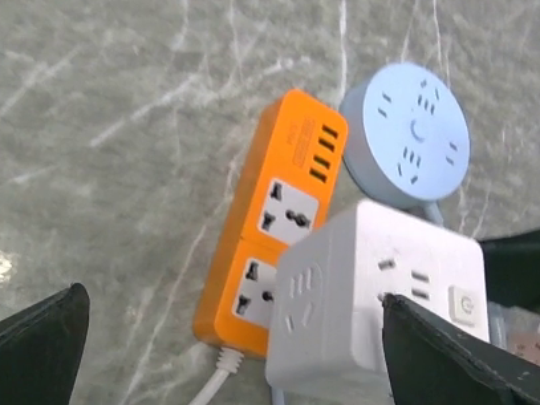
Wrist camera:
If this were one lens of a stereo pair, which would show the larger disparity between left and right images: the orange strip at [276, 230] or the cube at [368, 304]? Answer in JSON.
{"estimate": "the cube"}
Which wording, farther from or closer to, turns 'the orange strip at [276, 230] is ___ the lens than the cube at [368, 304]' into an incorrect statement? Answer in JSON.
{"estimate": "closer to"}
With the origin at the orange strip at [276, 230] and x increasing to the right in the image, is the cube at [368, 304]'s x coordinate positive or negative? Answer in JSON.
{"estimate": "positive"}
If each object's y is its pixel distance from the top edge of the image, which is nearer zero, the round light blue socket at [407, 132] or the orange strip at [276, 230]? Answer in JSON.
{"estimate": "the round light blue socket"}
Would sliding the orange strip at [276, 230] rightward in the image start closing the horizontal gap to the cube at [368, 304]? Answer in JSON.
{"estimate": "yes"}
